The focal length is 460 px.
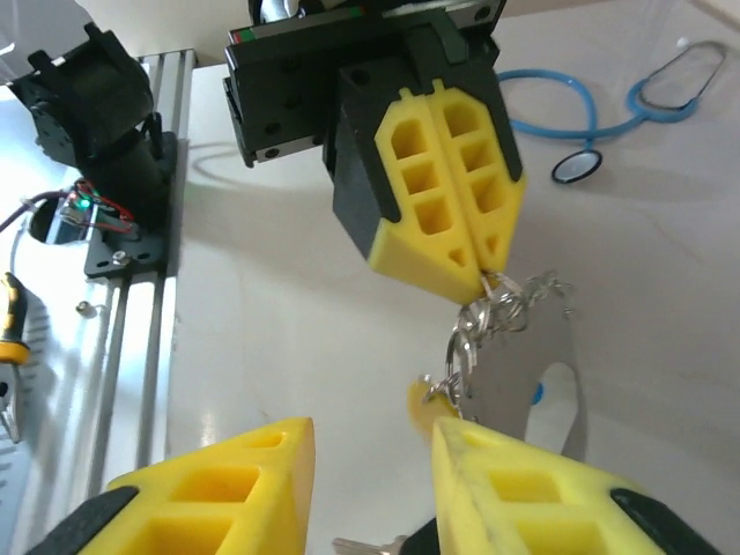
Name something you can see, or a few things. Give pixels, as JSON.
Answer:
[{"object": "small yellow tag", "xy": [420, 402]}]

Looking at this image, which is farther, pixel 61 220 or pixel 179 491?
pixel 61 220

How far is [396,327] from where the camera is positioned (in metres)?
0.34

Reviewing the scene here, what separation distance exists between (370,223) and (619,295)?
0.28 meters

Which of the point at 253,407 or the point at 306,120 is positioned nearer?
the point at 306,120

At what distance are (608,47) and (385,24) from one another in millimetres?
571

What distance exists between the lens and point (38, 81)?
0.31 metres

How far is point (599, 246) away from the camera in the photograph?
0.38 meters

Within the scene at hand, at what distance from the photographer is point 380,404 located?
30.5cm

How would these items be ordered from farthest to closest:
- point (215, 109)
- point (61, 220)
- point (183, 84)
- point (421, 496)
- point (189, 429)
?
point (183, 84) → point (215, 109) → point (61, 220) → point (189, 429) → point (421, 496)

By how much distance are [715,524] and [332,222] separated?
13.17 inches

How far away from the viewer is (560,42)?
0.59m

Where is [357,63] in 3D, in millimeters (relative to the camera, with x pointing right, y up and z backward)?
(-3, 66, -140)

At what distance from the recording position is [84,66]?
1.071 feet

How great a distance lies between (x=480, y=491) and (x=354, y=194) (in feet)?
0.33

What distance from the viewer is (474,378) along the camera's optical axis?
13.9 cm

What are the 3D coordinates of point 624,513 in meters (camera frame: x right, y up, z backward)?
(0.033, -0.030, -0.058)

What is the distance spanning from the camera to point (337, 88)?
14.2 centimetres
